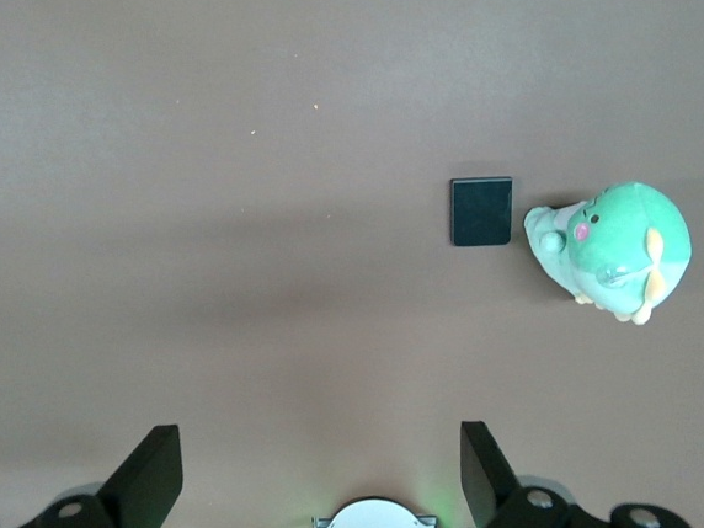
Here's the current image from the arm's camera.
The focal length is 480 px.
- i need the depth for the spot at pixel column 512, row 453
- The spot at pixel column 512, row 453 sits about 26.7 in away.
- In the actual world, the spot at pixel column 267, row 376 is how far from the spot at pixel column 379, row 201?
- Roughly 11.4 in in a straight line.
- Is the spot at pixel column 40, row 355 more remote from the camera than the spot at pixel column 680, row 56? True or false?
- true
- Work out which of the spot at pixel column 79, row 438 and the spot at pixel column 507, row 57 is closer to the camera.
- That would be the spot at pixel column 507, row 57.
